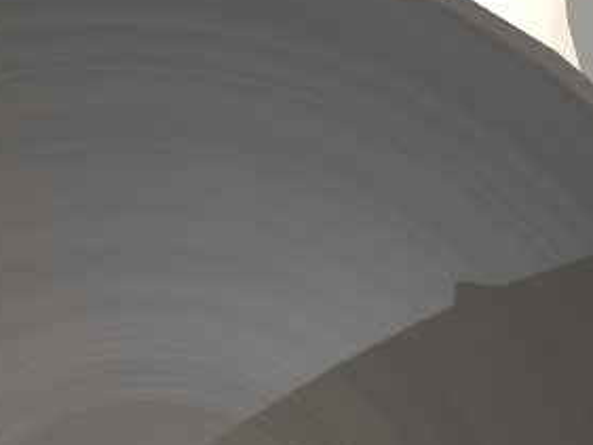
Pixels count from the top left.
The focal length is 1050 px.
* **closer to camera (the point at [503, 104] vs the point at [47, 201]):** point at [503, 104]
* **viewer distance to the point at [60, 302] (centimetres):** 19.1
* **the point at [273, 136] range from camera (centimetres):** 17.7
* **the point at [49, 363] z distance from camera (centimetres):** 19.2
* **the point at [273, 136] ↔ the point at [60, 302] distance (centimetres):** 4.9
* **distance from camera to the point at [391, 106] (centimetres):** 16.5
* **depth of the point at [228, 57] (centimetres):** 16.8
